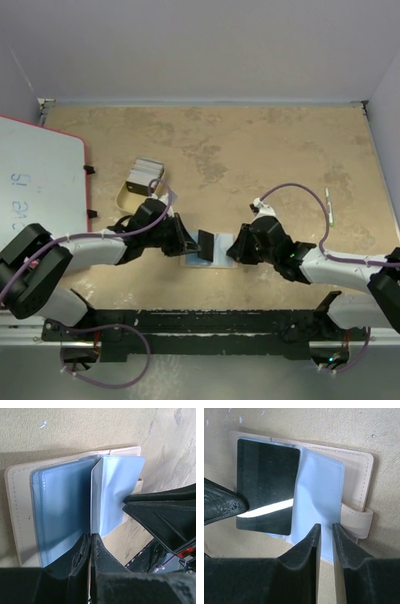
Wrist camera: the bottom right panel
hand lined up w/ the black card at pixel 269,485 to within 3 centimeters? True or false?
false
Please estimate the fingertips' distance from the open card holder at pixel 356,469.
5.3 centimeters
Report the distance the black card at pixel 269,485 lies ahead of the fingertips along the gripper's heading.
4.6 centimeters
